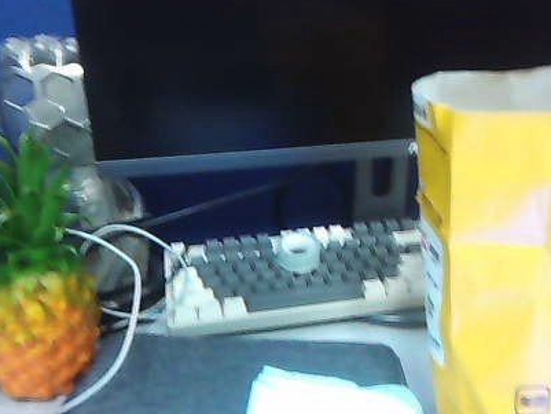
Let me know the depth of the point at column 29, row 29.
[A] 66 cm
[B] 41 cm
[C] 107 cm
A
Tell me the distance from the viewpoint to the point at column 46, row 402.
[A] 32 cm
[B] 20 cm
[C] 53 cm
C
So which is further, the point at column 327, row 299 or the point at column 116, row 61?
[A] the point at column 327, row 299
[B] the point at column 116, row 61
A
